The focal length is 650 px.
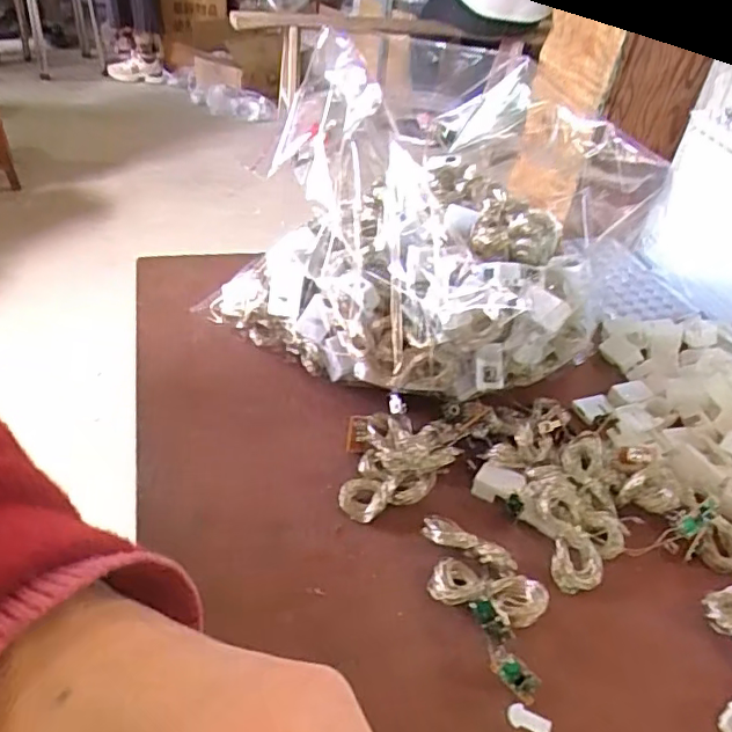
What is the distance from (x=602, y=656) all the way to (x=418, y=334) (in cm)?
18.1

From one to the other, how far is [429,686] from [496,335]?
17.1cm

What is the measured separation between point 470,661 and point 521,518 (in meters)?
0.09

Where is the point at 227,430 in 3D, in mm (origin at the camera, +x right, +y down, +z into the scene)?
(-80, 37, 376)

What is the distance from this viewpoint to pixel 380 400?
1.304 ft

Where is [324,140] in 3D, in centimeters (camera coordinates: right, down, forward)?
(-2.2, -12.2, 35.1)

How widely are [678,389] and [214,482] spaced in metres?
0.30

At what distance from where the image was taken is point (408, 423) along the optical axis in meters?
0.39

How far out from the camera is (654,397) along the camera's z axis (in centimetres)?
42.8

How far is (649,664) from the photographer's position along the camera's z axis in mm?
299

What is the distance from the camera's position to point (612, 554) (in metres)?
0.34

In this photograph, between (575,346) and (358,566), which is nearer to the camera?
(358,566)

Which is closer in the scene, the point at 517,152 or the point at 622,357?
the point at 517,152

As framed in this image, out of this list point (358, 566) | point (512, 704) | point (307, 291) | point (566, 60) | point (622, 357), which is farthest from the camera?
point (566, 60)

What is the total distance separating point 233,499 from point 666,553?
22.9 cm

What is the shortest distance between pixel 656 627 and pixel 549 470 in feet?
0.29

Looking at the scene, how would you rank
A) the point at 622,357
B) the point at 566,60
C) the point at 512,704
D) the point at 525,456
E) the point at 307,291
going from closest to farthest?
the point at 512,704 → the point at 525,456 → the point at 307,291 → the point at 622,357 → the point at 566,60

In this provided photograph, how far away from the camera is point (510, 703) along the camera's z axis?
27.5cm

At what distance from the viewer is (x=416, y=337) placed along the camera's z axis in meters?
0.36

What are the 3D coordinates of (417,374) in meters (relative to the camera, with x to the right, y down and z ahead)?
(0.029, 0.005, 0.365)

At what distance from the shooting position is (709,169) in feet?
1.85

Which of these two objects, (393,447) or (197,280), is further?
(197,280)

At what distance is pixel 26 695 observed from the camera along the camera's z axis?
0.15 m
